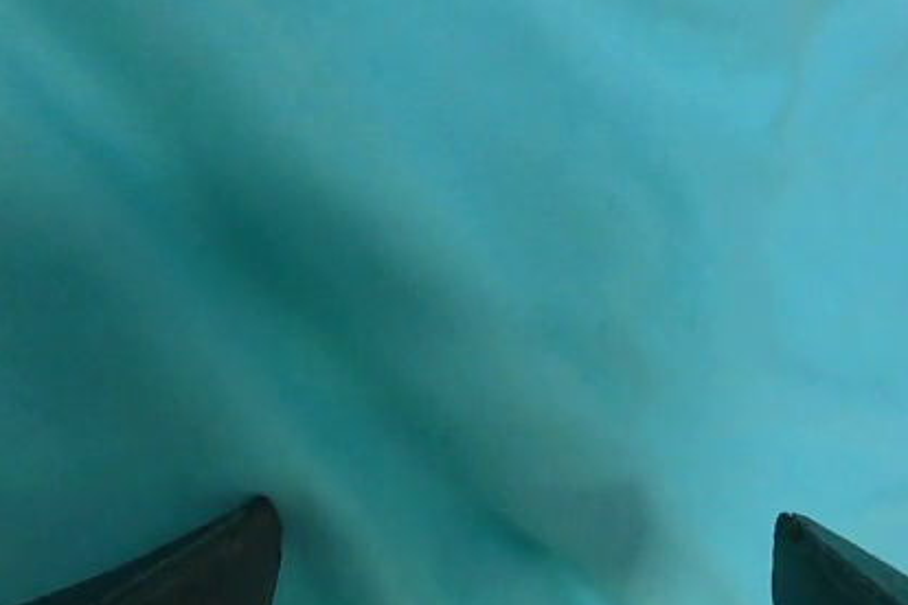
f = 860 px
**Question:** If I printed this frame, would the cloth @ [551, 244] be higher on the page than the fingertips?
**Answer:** yes

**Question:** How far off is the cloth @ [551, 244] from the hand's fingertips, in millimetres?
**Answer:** 60

